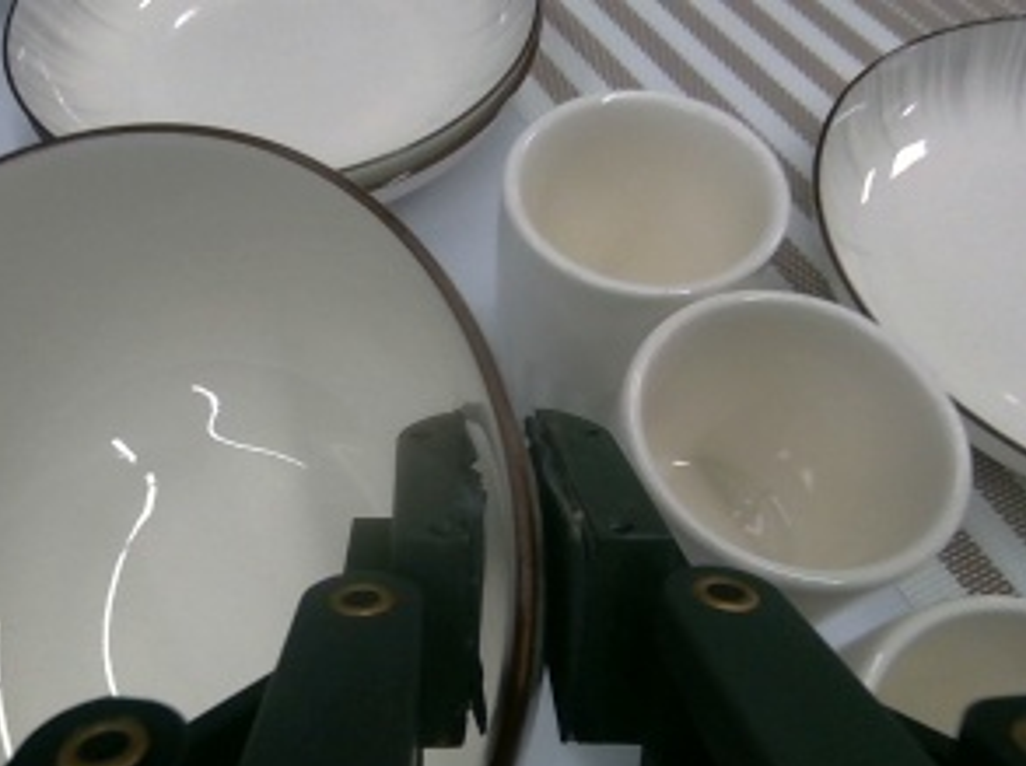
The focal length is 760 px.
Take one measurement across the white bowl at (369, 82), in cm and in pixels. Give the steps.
Real span ≈ 15.7 cm
Edges: (19, 96), (509, 96)
Span in pixels = 509 - 19 = 490 px
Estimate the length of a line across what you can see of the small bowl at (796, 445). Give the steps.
Real span ≈ 6.2 cm
Edges: (697, 306), (893, 580)
Span in pixels = √((893 - 697)² + (580 - 306)²) = 337 px
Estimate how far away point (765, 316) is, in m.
0.158
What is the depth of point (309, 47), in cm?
29.5
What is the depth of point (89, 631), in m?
0.173
